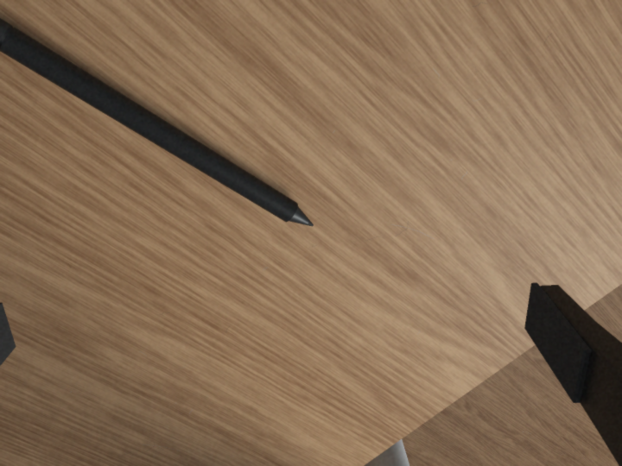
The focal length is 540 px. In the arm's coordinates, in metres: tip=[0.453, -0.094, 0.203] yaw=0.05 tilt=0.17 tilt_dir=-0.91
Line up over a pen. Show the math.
Pen: pixel (144, 122)
Going straight down, the gripper lands at: (255, 120)
Gap right in the picture ~ -0.039 m
Gap up in the picture ~ 0.005 m
Picture right, in the arm's axes = (cos(yaw), sin(yaw)) = (cos(0.05), sin(0.05)) = (0.999, 0.050)
Picture up, in the arm's axes = (-sin(yaw), cos(yaw)) = (-0.050, 0.999)
Move = gap right * picture right + gap up * picture up = -0.039 * (0.999, 0.050) + 0.005 * (-0.050, 0.999) = (-0.039, 0.003) m
New position = tip + move = (0.453, -0.094) + (-0.039, 0.003) = (0.414, -0.091) m
Length of the move = sqrt((-0.039)**2 + 0.003**2) = 0.039 m
Lined up before moving (within 0.02 m)? 0.039 >= 0.02, so no
